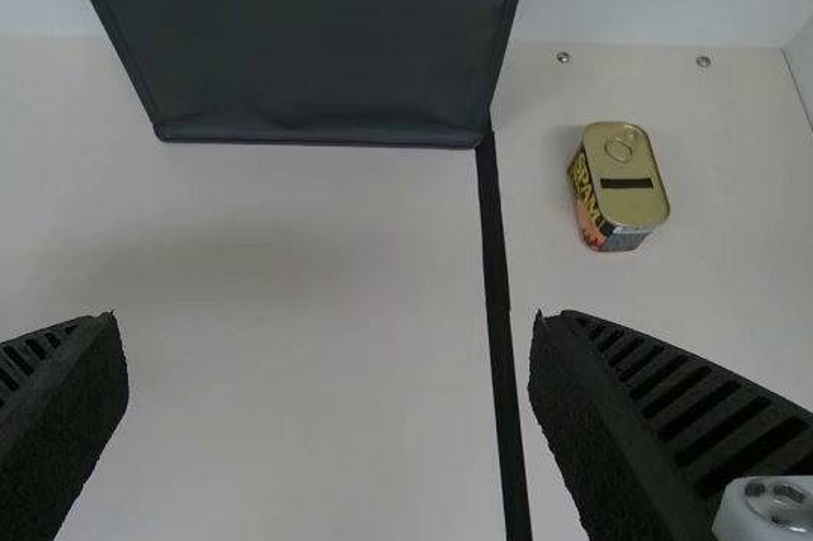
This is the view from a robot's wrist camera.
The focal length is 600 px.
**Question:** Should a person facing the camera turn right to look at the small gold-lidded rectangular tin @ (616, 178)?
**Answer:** no

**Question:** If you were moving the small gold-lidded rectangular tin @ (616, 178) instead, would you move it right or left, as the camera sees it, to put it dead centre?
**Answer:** left

